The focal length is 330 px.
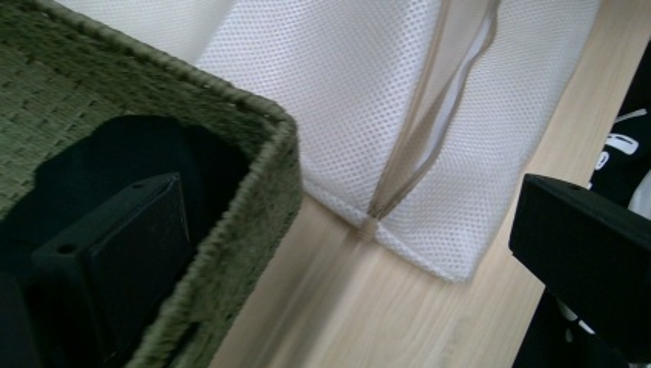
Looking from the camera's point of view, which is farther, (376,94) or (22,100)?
(22,100)

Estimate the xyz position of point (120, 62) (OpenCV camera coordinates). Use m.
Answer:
(-0.105, -0.063, 0.169)

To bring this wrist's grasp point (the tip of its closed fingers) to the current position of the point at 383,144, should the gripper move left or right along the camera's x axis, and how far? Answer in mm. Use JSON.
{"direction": "right", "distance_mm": 30}

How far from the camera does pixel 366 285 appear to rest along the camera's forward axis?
0.754 feet

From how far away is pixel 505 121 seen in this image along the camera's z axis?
26.4cm

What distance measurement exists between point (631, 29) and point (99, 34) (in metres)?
0.412

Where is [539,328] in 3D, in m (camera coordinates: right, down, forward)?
(0.156, 0.105, 0.240)

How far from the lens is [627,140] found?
10.93 inches

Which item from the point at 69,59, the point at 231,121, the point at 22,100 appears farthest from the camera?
the point at 22,100

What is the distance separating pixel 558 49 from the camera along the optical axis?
284 millimetres

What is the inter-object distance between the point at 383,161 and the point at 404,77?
58mm

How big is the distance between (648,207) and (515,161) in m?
0.122

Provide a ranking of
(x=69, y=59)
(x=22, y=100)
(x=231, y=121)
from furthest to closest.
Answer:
(x=22, y=100) > (x=69, y=59) > (x=231, y=121)

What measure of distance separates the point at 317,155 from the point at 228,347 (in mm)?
144

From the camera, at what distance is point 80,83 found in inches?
10.28

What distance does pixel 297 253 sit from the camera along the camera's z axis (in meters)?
0.235

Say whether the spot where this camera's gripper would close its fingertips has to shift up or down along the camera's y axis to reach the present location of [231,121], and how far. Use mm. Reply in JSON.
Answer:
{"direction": "up", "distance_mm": 33}

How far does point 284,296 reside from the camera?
0.744 ft

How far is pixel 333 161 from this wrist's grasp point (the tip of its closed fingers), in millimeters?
135

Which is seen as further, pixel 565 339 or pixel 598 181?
pixel 598 181

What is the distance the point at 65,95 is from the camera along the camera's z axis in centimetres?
26.2

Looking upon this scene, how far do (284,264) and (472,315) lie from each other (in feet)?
0.434

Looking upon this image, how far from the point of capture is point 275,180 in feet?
0.498

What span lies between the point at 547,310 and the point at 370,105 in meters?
0.199

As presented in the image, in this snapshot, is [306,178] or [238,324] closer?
[238,324]

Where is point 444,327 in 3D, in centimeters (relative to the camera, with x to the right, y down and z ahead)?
(8.0, 9.6, 22.2)

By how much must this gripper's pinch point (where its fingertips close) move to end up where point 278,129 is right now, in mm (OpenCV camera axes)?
(-29, -24, 24)
